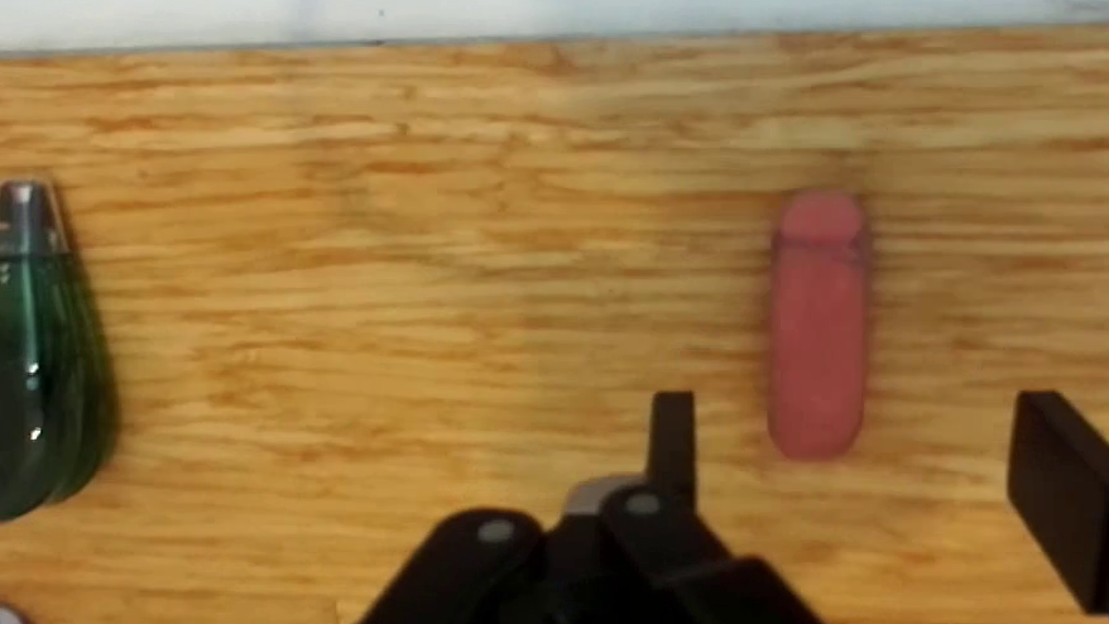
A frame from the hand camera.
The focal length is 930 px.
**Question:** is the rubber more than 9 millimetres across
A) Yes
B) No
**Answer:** A)

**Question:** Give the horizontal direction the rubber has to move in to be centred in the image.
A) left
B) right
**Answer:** A)

